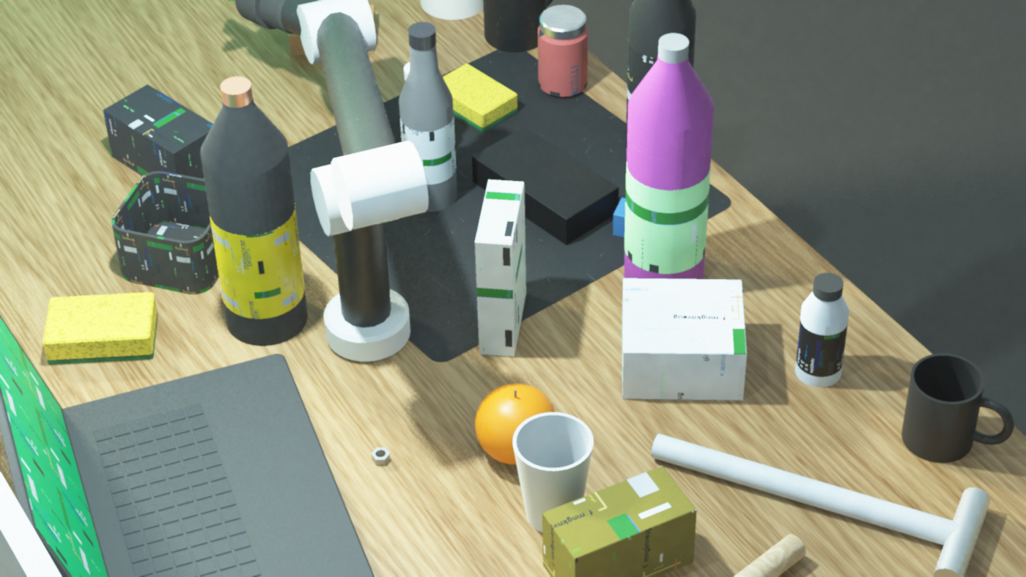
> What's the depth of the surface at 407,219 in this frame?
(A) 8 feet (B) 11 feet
A
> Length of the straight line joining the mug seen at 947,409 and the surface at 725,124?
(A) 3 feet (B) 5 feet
B
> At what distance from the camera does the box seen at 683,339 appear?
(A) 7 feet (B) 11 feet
A
